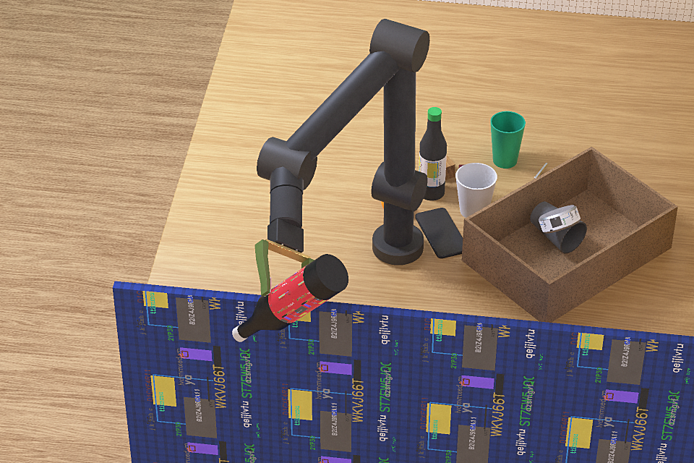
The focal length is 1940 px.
How far off is the cup located at <506, 137> from whoever took this picture?
(A) 6.4 meters
(B) 4.3 meters
(C) 3.0 meters
Answer: (B) 4.3 meters
How much distance separates the camera from the can located at <559, 219>?
(A) 15.4 meters
(B) 4.1 meters
(C) 7.9 meters
(D) 2.1 meters
Answer: (B) 4.1 meters
Say the depth of the phone located at <440, 232>.
(A) 7.7 meters
(B) 4.2 meters
Answer: (B) 4.2 meters
Could you figure out which of the point at <322, 273> and the point at <382, 241> is farther away?
(A) the point at <322, 273>
(B) the point at <382, 241>
Answer: (B) the point at <382, 241>
So how far away from us is the bottle located at <434, 155> in this picture?
(A) 4.2 meters
(B) 8.2 meters
(C) 1.1 meters
(D) 2.2 meters
Answer: (A) 4.2 meters
Guess how far the point at <595, 192> is from the lens.
(A) 4.3 meters
(B) 2.1 meters
Answer: (A) 4.3 meters
Between the cup located at <506, 137> and the point at <382, 241>, how far is it?
(A) 1.4 meters
(B) 0.9 meters
(C) 0.6 meters
(D) 0.4 meters
Answer: (D) 0.4 meters
Depth estimate for the point at <227, 409>, please.
(A) 4.0 meters
(B) 8.1 meters
(C) 2.0 meters
Answer: (A) 4.0 meters
